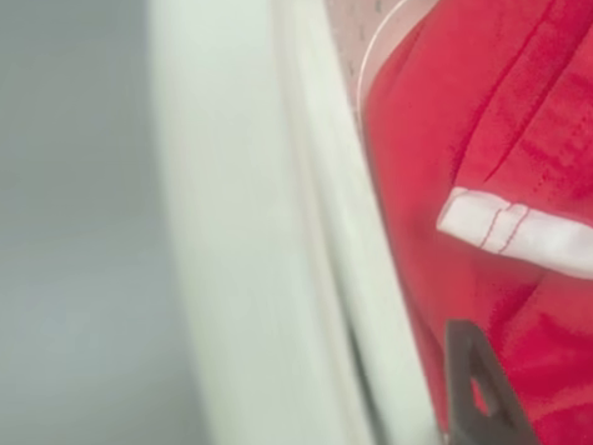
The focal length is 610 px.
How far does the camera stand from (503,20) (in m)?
0.176

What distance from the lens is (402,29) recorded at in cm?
19.9

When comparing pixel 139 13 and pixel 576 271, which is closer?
pixel 576 271

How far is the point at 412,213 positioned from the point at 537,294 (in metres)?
0.043

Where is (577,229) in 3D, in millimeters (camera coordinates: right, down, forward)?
(69, 1, 141)

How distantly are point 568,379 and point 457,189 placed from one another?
0.063 m

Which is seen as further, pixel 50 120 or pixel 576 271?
pixel 50 120

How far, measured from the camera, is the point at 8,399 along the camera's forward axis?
215 millimetres

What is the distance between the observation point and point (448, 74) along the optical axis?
0.596 feet

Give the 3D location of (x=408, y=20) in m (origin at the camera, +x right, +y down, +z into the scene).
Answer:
(0.036, -0.064, 0.199)

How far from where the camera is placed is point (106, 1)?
0.723ft

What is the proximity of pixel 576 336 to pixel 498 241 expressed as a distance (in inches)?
1.67

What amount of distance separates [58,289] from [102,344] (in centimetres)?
2.3

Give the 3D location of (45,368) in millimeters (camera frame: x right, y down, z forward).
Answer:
(-81, 48, 215)

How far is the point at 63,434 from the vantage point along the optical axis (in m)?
0.214

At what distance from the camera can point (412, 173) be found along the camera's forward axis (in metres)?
0.181

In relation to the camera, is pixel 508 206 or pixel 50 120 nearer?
pixel 508 206

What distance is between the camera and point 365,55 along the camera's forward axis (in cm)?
19.5

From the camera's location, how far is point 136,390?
21.4 centimetres

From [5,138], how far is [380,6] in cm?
12.6

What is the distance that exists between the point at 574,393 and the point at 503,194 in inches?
2.36
